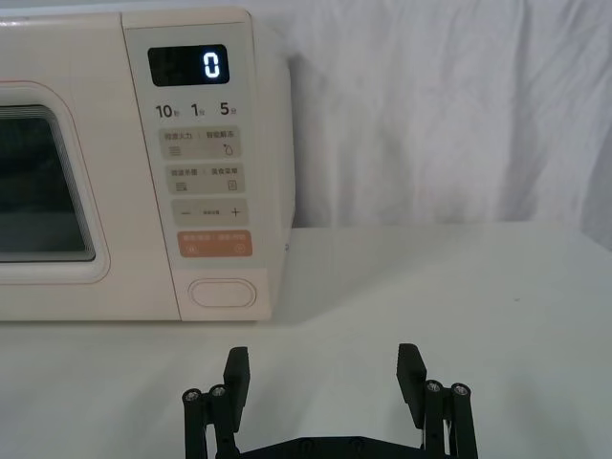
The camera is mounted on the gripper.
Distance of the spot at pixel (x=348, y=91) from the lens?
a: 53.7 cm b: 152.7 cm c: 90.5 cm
a
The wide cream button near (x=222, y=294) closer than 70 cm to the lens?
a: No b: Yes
b
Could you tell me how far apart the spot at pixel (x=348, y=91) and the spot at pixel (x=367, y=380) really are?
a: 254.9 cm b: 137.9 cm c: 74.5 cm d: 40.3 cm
d
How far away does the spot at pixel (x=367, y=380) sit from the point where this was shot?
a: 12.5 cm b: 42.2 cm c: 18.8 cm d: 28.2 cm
d
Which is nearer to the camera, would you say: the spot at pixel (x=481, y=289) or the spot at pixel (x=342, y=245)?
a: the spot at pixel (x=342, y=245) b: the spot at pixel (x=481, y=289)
b
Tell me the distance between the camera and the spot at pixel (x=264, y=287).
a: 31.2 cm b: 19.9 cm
a
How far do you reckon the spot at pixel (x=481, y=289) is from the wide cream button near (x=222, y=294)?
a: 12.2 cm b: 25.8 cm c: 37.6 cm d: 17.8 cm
b
